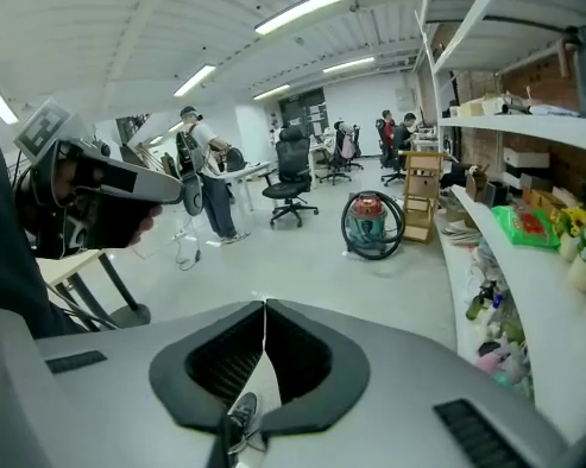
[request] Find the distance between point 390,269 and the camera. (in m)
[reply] Roughly 1.349 m
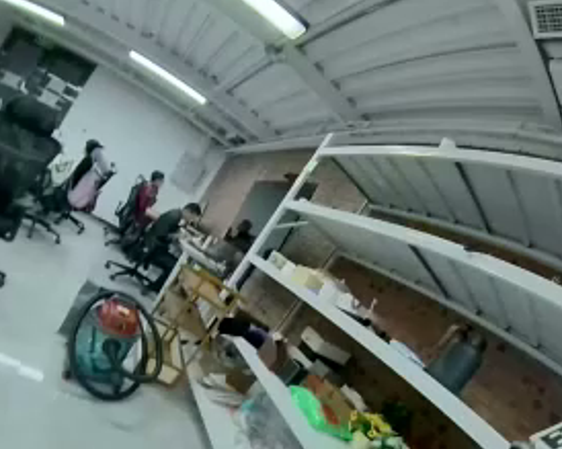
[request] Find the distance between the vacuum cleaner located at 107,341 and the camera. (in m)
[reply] Roughly 1.272 m
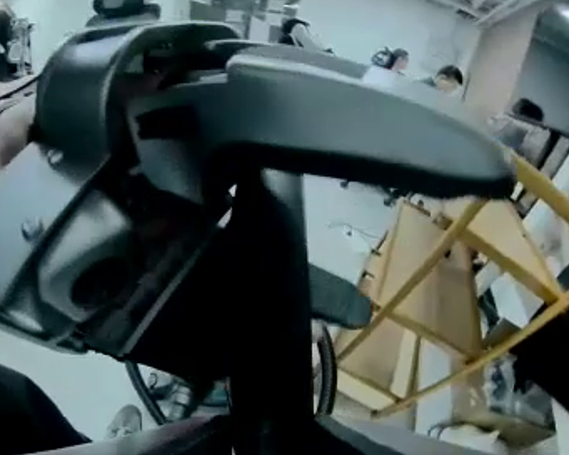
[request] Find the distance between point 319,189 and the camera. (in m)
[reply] Roughly 2.028 m
